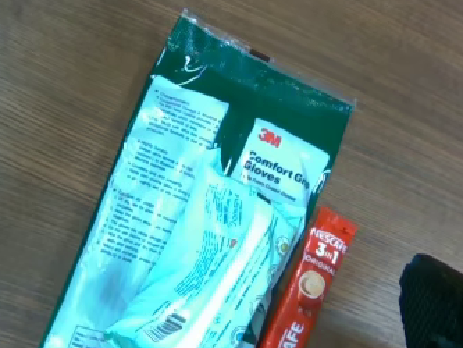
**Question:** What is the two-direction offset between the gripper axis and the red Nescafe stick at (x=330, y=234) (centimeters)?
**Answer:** right 11.0, down 12.8

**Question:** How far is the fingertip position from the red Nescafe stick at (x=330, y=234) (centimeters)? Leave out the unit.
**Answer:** 23.9

